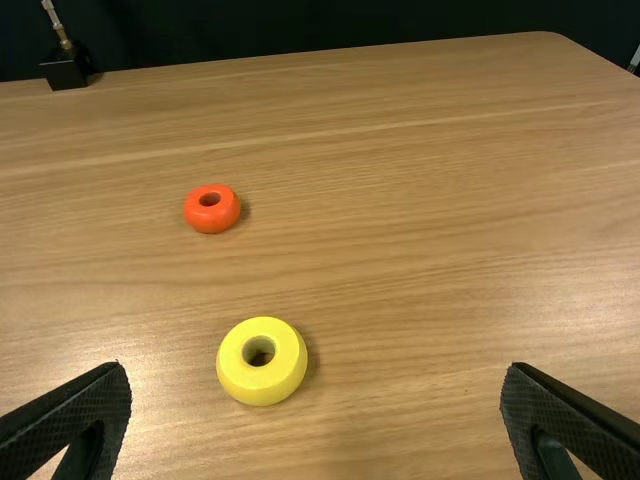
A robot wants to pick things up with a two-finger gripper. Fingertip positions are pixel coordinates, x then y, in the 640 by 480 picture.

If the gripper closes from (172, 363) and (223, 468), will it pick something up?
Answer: No

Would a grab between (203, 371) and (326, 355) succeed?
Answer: Yes

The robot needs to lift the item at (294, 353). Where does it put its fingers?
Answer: [[201, 388], [323, 348]]

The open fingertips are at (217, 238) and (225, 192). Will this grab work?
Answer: Yes

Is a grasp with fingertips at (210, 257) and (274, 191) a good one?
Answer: No

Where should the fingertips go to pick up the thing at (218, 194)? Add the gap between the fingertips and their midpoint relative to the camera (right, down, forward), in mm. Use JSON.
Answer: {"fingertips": [[173, 225], [254, 204]], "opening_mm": 65, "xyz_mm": [-79, -21, 310]}

